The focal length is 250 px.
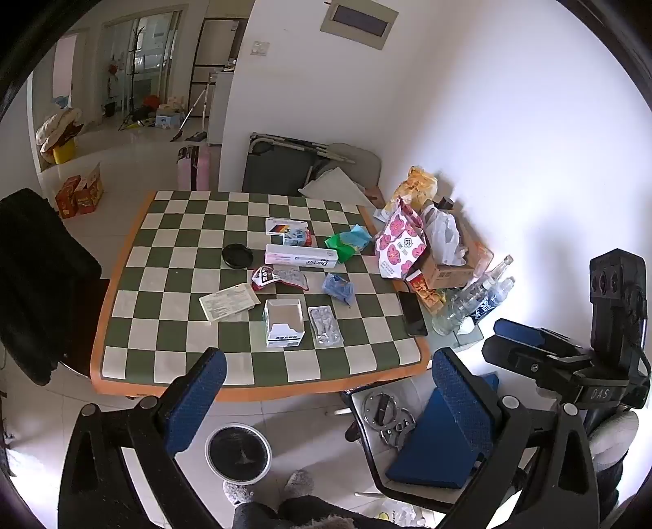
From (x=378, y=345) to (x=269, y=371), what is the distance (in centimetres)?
30.2

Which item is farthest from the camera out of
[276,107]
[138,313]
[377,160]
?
[377,160]

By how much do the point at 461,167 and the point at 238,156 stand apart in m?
1.366

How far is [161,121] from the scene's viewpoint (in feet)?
8.761

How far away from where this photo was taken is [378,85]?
46.43 inches

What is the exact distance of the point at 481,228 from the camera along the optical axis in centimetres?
84.0

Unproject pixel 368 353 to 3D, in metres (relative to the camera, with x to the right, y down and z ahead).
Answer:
(0.105, 0.196, 0.626)

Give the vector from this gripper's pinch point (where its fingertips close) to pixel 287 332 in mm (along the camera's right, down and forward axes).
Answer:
(-90, 80, 390)

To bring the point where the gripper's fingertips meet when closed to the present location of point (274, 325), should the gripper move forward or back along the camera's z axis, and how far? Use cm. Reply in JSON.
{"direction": "forward", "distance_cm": 37.9}

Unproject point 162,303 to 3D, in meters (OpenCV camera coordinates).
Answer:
(-0.416, 0.060, 0.518)

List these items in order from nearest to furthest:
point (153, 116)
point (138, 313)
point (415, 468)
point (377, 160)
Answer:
point (138, 313) < point (415, 468) < point (377, 160) < point (153, 116)

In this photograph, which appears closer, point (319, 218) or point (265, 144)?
point (319, 218)

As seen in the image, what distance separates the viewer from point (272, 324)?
0.514 m

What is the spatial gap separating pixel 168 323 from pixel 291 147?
128.0cm

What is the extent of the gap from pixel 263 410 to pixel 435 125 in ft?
5.456

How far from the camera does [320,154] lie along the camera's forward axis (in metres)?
1.433

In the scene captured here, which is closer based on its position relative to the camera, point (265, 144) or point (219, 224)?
point (219, 224)

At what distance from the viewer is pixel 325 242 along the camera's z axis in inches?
31.60

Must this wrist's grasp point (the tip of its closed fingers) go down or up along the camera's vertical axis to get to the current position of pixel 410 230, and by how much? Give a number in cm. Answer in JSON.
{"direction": "up", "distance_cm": 18.3}

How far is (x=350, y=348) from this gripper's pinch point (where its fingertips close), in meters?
0.512

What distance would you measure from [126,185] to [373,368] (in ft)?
8.763

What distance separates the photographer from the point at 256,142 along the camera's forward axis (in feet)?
4.406

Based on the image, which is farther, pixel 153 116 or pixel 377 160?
pixel 153 116

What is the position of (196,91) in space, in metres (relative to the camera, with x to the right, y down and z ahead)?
(-2.319, -3.278, 2.927)

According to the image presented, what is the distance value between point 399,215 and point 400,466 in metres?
0.854

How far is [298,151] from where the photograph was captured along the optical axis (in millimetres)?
1394

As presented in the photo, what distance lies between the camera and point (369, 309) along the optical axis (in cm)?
72.3
